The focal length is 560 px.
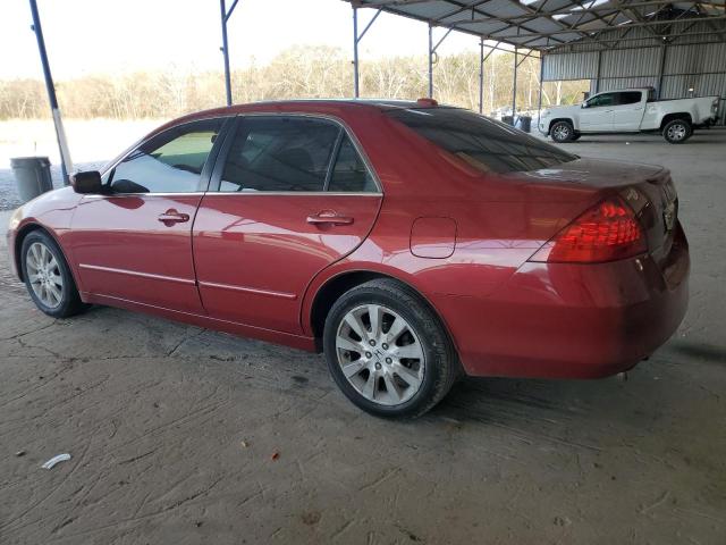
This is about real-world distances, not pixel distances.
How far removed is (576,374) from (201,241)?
2085 mm

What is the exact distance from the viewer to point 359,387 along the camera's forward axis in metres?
2.87

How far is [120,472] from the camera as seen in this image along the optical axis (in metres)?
2.46

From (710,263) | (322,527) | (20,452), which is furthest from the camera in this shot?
(710,263)

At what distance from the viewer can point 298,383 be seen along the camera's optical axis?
10.6 feet

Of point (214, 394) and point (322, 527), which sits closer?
point (322, 527)

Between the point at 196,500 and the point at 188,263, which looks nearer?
the point at 196,500

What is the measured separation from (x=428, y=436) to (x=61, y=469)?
1.66m

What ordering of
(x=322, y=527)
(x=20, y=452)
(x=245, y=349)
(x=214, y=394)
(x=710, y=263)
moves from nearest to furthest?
(x=322, y=527) → (x=20, y=452) → (x=214, y=394) → (x=245, y=349) → (x=710, y=263)

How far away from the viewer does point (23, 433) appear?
279 centimetres

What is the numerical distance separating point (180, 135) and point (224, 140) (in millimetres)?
469

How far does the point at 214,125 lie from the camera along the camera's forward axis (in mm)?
3381

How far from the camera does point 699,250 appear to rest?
569 centimetres

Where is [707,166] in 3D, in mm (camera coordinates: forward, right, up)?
(12844, 7854, 2420)

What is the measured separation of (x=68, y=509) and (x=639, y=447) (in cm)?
244

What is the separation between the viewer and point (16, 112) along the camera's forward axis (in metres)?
37.2

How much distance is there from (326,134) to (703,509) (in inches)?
91.7

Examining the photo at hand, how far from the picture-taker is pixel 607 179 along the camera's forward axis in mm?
2484

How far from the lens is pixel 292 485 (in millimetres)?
2359

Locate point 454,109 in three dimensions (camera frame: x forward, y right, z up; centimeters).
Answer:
(343, 56, 99)

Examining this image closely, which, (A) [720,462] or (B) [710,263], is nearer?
(A) [720,462]

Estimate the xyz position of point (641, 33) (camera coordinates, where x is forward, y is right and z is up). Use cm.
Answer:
(2839, 1404, 1204)

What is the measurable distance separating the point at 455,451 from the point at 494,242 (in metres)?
0.97
